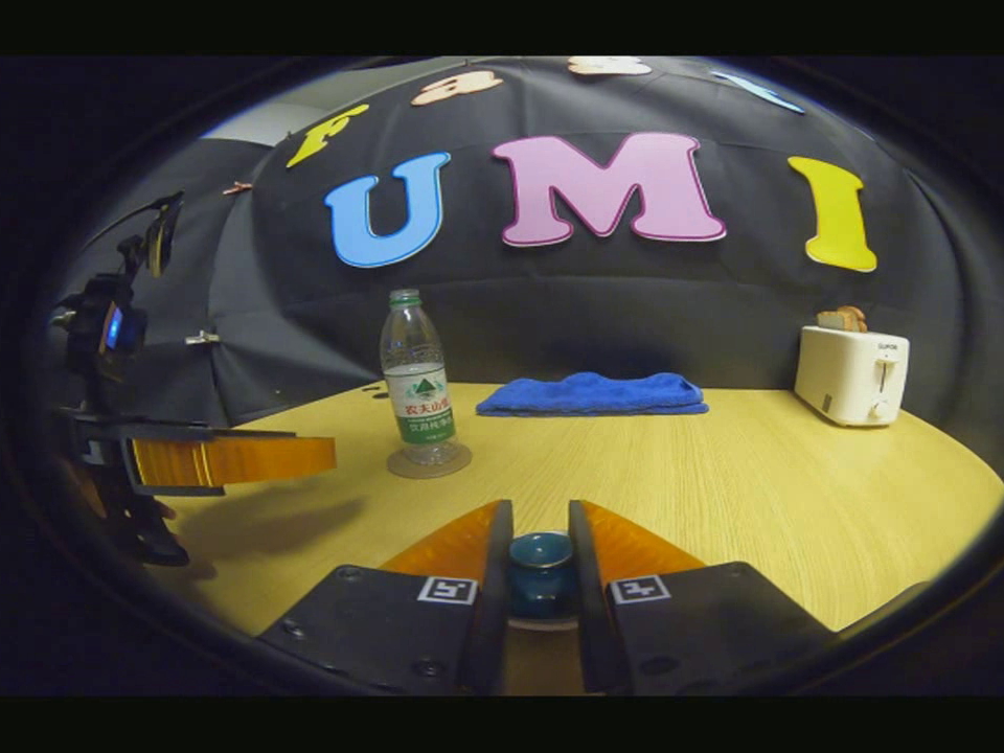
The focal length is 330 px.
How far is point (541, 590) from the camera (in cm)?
9.0
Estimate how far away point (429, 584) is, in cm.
6.7
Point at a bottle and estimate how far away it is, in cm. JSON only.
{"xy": [408, 343], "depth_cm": 32.3}
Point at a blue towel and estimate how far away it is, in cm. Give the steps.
Pixel: (585, 393)
Opposite edges: (494, 394), (701, 394)
Apparent size = 701 - 494 = 207 px
Actual size ≈ 35.8 cm
Distance = focal length * actual size / apparent size = 330 * 35.8 / 207 = 57.1 cm
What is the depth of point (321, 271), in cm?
68.3
